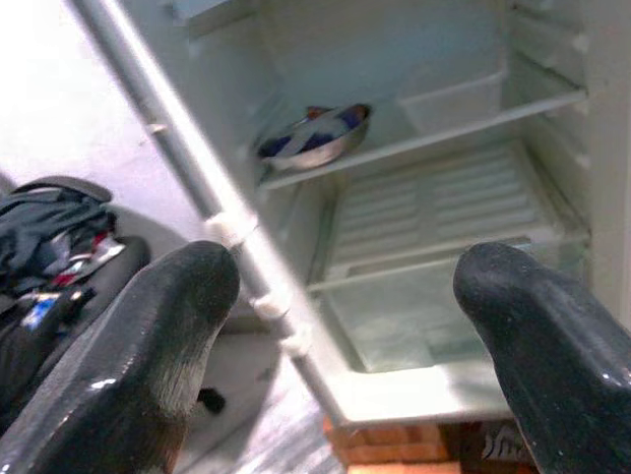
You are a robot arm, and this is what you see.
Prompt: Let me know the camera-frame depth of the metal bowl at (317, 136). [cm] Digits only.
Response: 53.7

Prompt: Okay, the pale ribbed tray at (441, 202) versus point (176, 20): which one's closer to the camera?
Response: point (176, 20)

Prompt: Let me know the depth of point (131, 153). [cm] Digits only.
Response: 97.5

